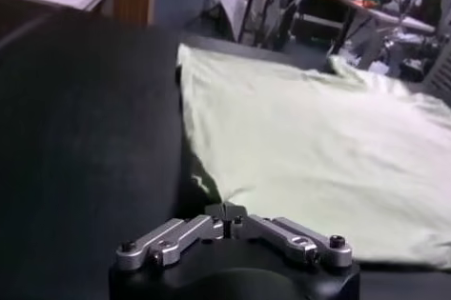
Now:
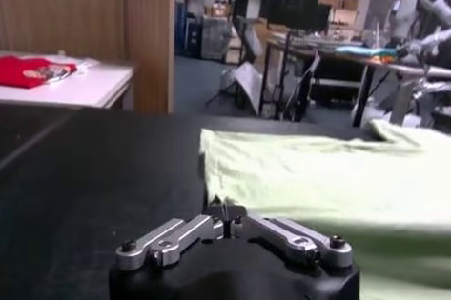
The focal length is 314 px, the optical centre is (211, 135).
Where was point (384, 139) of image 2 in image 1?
[336, 73]
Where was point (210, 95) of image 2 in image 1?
[191, 15]
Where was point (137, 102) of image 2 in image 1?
[117, 10]
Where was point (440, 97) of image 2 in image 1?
[407, 49]
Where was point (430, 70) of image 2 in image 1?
[404, 21]
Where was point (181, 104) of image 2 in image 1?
[160, 20]
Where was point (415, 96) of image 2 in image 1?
[386, 45]
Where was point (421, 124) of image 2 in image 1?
[388, 73]
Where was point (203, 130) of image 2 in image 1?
[181, 45]
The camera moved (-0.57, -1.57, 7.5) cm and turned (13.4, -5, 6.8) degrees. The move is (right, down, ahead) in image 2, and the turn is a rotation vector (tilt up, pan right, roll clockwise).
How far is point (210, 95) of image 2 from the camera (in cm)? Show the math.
In image 1: (191, 15)
Lens distortion: small
Without the rotation = (191, 15) rotated by (-13.4, 5, -6.8) degrees = (210, 95)
Shift in x = 210 - 210 = 0 px, too small to triangulate
Depth ≈ 383.2 cm
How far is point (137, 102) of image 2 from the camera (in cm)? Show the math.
In image 1: (117, 10)
Lens distortion: small
Without the rotation = (117, 10) rotated by (-13.4, 5, -6.8) degrees = (142, 100)
Shift in x = 142 - 137 = 5 px, too small to triangulate
Depth ≈ 124.3 cm
